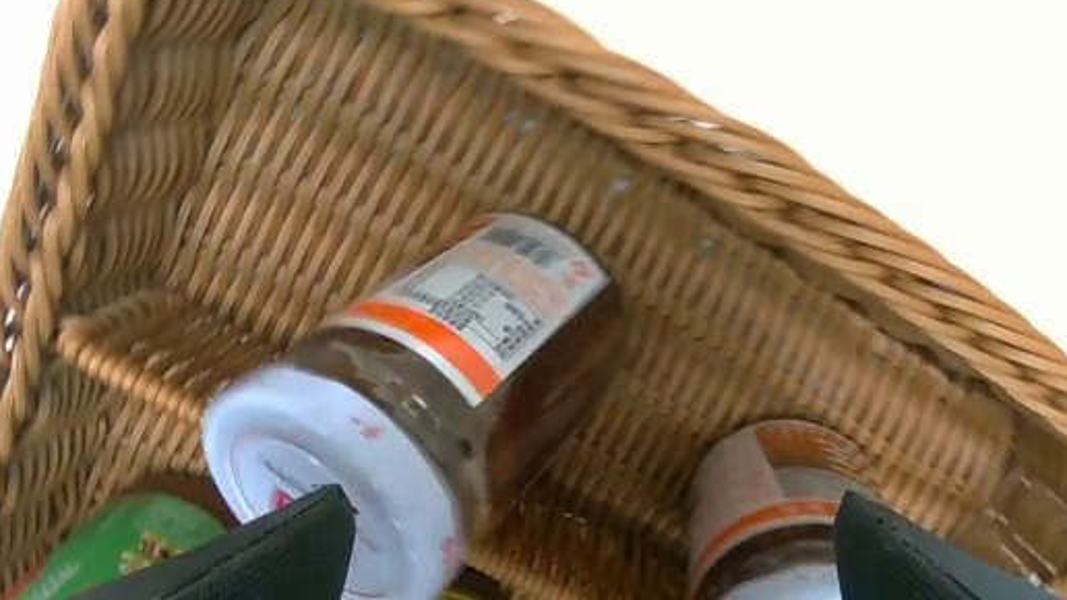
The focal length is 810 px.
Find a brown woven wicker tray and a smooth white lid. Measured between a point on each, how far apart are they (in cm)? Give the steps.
Brown woven wicker tray: pixel (286, 96), depth ≈ 22.2 cm
Smooth white lid: pixel (286, 421), depth ≈ 15.7 cm
Difference across the image ≈ 9.3 cm
Depth difference = 22.2 − 15.7 = 6.5 cm
Straight-line distance = √(difference across the image² + depth difference²) = √(9.3² + 6.5²) = 11.3 cm
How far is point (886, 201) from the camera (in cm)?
23.7
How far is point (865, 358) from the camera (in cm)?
25.2
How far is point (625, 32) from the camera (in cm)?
22.0
